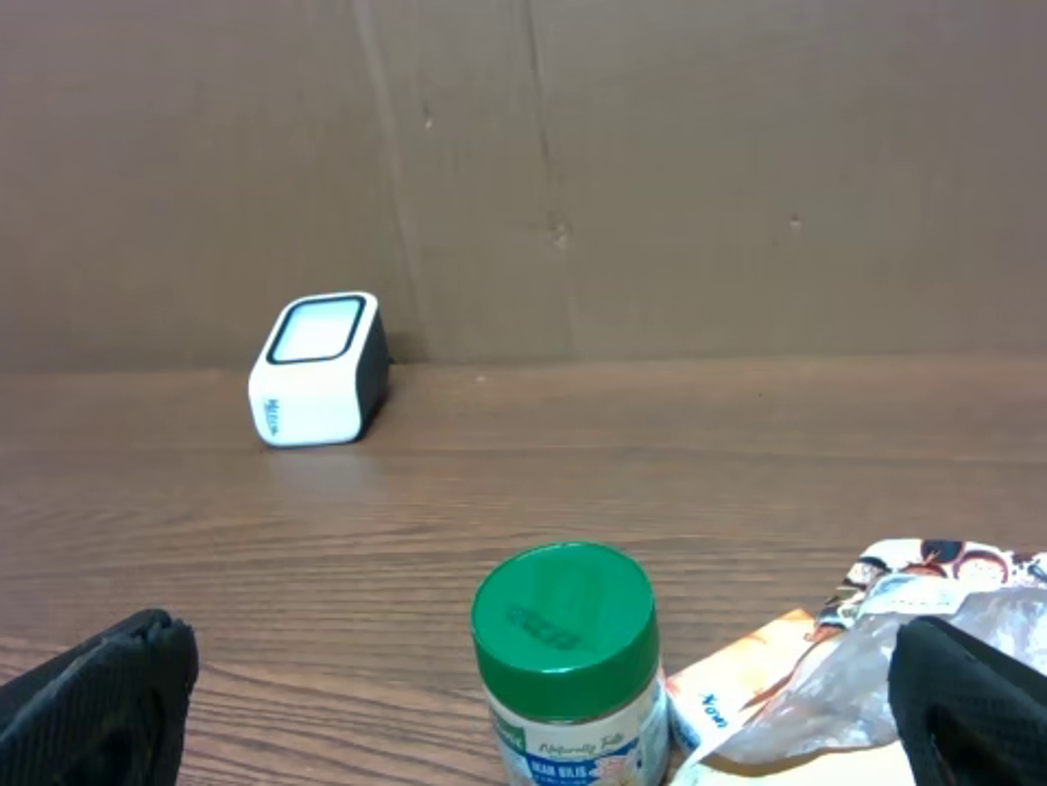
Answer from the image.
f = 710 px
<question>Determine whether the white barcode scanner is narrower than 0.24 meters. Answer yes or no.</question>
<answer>yes</answer>
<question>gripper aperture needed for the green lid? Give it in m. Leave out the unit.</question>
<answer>0.063</answer>
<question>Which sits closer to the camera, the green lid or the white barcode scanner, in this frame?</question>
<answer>green lid</answer>
